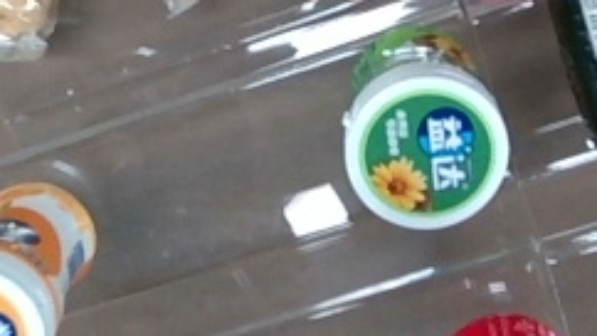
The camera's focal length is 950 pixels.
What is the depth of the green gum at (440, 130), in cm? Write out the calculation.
Real size ≈ 5.5 cm
Opposite edges: (341, 130), (506, 130)
Size in the image = 506 - 341 = 165 px
Depth = focal length * real size / size in the image = 950 * 5.5 / 165 = 31.7 cm
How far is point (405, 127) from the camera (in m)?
0.32
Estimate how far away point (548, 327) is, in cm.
35.4
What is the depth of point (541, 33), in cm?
47.0
